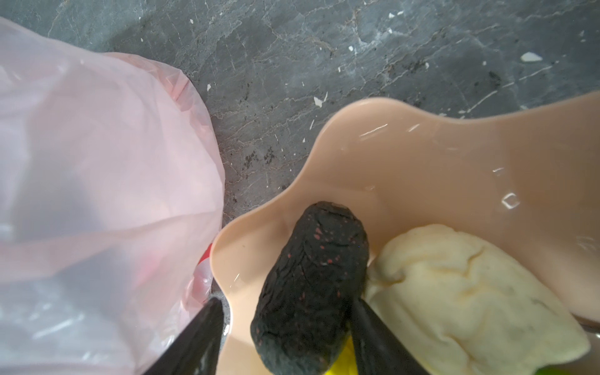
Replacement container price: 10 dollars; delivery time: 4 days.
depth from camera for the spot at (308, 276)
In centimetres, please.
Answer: 9.5 centimetres
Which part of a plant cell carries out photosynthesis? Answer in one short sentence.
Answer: Photosynthesis takes place in the chloroplasts.
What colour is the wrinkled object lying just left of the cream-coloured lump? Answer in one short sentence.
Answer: The wrinkled object is black.
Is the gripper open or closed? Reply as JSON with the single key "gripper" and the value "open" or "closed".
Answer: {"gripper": "open"}
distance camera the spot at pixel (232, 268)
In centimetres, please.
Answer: 12.1 centimetres
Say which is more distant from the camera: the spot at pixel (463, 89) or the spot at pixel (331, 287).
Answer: The spot at pixel (463, 89)
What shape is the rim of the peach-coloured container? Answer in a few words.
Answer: Wavy and curved
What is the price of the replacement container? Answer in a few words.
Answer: 10 dollars
